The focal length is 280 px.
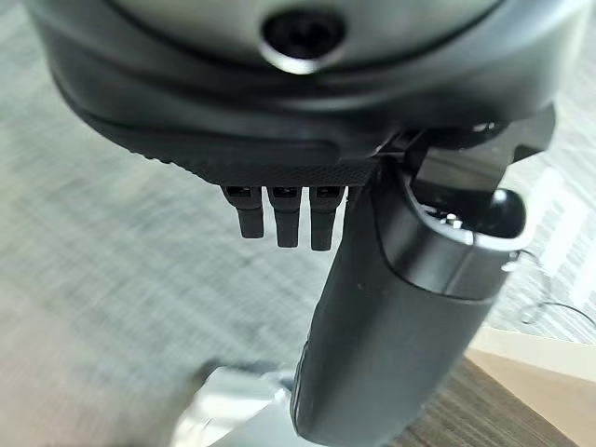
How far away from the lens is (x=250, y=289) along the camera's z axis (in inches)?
22.08

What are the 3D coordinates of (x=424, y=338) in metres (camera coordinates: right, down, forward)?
(0.024, 0.023, 0.062)

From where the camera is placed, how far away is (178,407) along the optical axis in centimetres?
51.2

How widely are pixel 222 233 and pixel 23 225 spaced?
33.0 cm

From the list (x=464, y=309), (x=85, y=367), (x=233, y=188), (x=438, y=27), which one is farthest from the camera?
(x=85, y=367)

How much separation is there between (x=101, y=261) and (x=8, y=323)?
172 mm

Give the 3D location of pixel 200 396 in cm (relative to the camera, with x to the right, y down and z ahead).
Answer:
(-19.1, 27.6, 48.7)

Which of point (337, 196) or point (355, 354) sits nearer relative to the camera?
point (355, 354)

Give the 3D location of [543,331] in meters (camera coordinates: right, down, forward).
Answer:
(0.605, 0.253, 0.741)

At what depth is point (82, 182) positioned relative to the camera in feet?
1.670

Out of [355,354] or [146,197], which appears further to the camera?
[146,197]

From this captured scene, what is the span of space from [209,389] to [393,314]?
0.531 m

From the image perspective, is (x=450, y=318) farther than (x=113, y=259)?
No

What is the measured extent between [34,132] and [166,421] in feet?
1.857

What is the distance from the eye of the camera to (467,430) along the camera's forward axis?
651 mm

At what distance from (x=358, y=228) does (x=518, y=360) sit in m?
0.572

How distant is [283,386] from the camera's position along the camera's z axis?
0.526 metres

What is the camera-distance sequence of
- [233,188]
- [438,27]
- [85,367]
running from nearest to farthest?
[438,27], [233,188], [85,367]

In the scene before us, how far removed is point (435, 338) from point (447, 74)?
5.1 centimetres

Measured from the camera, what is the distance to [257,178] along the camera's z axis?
0.293ft

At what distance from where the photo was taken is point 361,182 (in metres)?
0.085

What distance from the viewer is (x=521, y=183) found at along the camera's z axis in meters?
0.754

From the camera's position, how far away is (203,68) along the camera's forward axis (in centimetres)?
4.3
